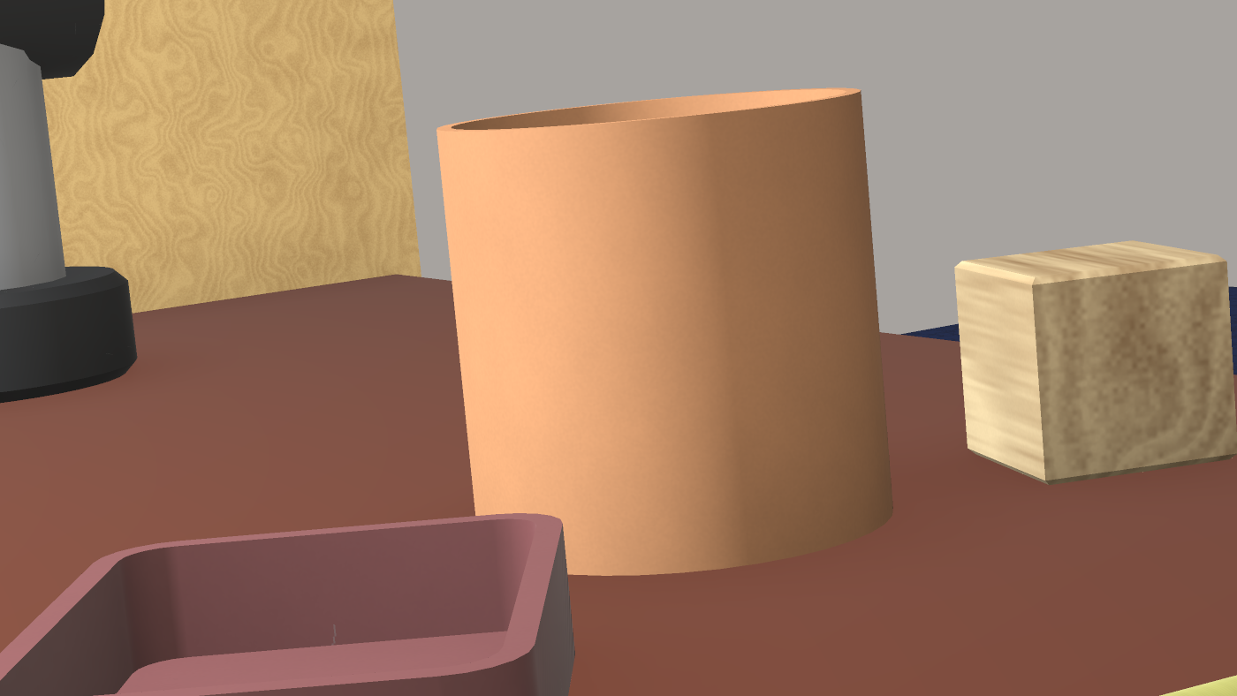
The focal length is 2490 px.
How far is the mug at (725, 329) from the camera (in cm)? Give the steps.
True span ≈ 8.6 cm
Endpoints: (459, 354), (877, 316)
Span in pixels = √((877 − 459)² + (354 − 316)²) = 420 px
Depth = focal length × true span ÷ span in pixels = 2490 × 8.6 ÷ 420 = 51.0 cm
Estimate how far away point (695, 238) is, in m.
0.478
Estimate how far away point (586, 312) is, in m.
0.483
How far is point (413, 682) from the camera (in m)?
0.339
